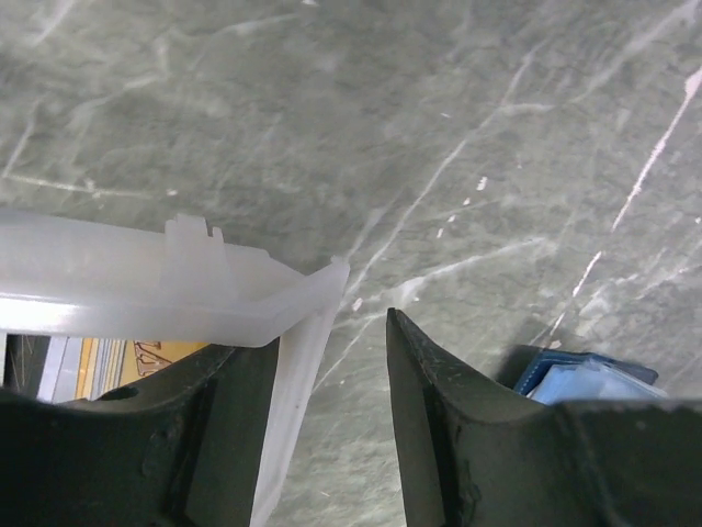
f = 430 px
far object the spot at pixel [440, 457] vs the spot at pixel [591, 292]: spot at pixel [591, 292]
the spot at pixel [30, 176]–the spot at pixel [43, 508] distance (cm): 14
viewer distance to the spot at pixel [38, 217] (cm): 14
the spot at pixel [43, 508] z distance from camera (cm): 4
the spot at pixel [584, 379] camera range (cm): 26
